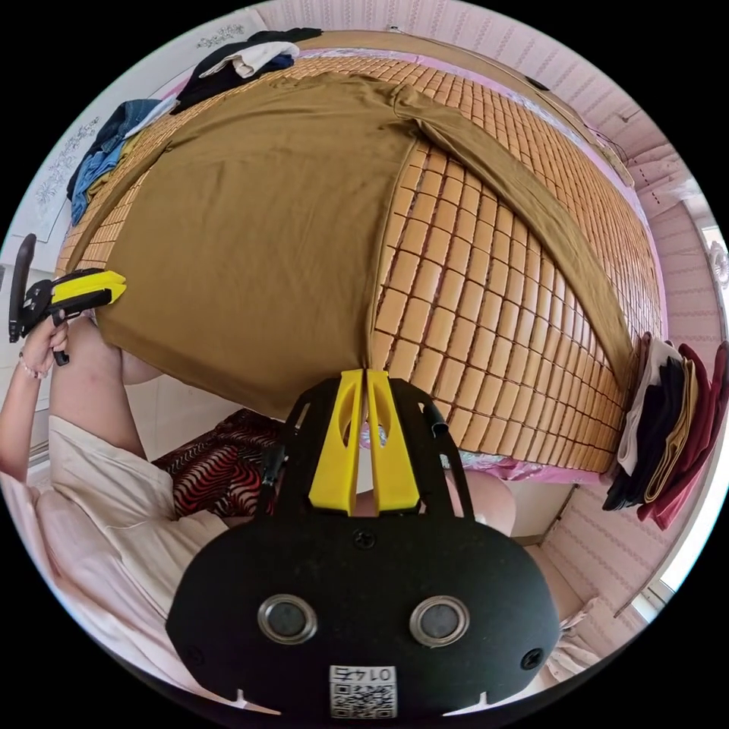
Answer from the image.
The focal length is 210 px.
Determine whether the spot at pixel (380, 219) is positioned at a distance of less than 9 centimetres from the camera.
=> No
Estimate the camera's range to the spot at pixel (277, 283). No need to be exact. Write numbers in words.
=> Eighteen centimetres
The spot at pixel (431, 312) is how far from the camera? No need to be exact. Write numbers in words.
=> Nineteen centimetres
I'd like to know the distance between the spot at pixel (499, 256) and the spot at pixel (380, 219). No need to be exact. Write numbers in words.
=> Thirteen centimetres
What's the camera depth reading for the spot at pixel (499, 256)? No need to be exact. Write numbers in words.
=> Eighteen centimetres
